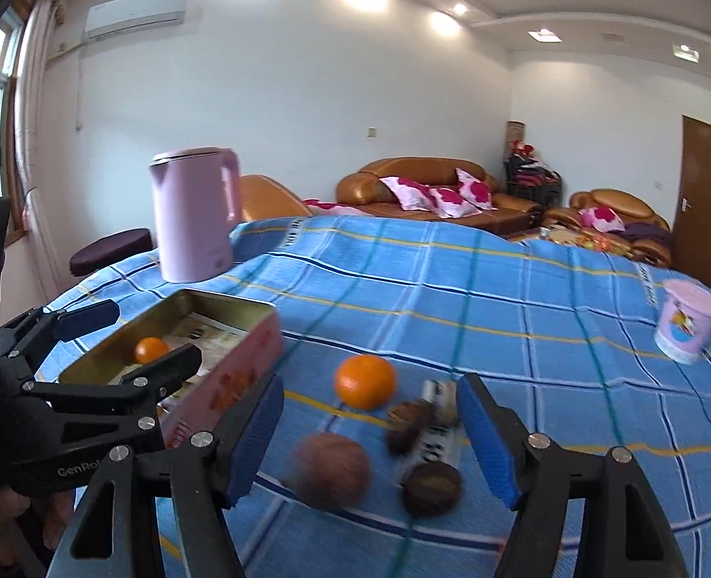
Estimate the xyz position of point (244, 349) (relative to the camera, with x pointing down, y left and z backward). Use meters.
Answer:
(0.048, 0.091, -0.236)

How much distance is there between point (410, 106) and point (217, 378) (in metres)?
3.228

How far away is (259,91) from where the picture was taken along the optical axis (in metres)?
1.944

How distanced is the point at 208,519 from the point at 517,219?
10.504ft

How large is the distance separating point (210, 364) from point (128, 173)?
85.50 inches

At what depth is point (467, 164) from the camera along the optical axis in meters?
3.112

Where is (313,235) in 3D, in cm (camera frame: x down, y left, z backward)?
(-8.9, 7.1, -50.8)

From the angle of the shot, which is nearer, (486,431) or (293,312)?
(486,431)

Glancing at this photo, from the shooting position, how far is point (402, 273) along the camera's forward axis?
0.436 metres

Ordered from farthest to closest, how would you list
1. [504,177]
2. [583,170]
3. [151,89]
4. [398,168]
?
[504,177]
[583,170]
[398,168]
[151,89]

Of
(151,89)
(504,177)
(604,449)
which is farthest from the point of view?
(504,177)

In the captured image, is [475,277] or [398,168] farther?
[398,168]

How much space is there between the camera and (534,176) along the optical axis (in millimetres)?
3158

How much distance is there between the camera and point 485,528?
0.128 meters

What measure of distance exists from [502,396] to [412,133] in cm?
315.2

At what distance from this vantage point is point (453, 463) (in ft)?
0.579

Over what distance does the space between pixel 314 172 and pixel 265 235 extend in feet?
6.932

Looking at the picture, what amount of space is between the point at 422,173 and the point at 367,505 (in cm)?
292.4

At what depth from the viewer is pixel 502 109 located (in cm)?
345.8

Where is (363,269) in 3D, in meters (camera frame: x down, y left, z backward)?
(-0.029, -0.011, -0.454)

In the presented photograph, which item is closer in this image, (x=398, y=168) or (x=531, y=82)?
(x=398, y=168)

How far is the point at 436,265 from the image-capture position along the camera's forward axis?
0.432 m

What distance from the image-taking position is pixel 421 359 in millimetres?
278
